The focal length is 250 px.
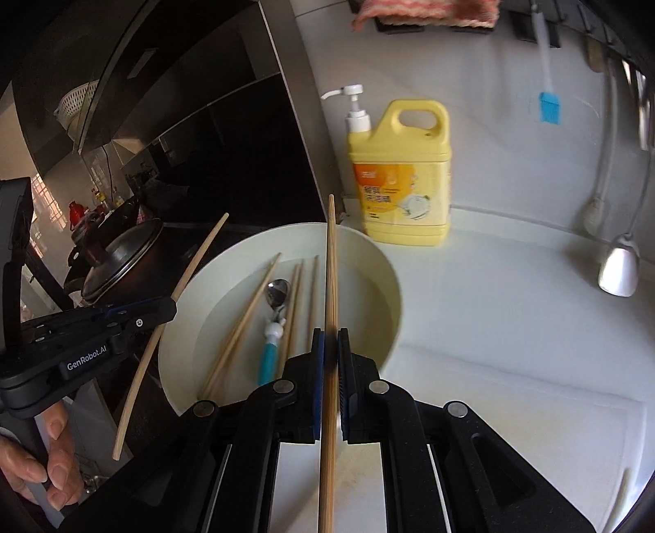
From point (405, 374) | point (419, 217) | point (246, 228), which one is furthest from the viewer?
point (246, 228)

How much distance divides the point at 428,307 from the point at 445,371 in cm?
8.9

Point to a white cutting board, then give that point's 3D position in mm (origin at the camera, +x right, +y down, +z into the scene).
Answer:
(511, 414), at (173, 128, 167)

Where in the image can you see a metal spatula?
(617, 267)

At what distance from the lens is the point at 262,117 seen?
12.48 inches

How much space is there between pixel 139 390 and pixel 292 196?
16.78 inches

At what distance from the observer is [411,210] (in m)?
0.32

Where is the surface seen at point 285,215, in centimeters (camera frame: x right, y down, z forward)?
(-8.2, -12.1, 45.7)

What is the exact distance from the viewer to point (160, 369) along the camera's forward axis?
0.21 m

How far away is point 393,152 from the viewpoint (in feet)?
0.89

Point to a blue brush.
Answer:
[549, 102]

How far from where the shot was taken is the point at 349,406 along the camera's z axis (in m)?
0.07

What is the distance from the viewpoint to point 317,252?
361 millimetres

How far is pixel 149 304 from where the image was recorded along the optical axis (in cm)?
14.1

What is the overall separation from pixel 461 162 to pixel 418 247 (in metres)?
0.15

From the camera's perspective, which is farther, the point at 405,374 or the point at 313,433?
the point at 405,374

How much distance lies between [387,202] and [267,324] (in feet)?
0.74

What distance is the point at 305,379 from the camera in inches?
3.31

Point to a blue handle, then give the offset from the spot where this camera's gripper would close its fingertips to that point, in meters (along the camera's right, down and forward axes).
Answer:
(272, 332), offset (-0.066, 0.023, 0.145)

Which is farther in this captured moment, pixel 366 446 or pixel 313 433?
pixel 366 446

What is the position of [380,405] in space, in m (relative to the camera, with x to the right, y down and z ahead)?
(0.016, 0.039, 0.071)
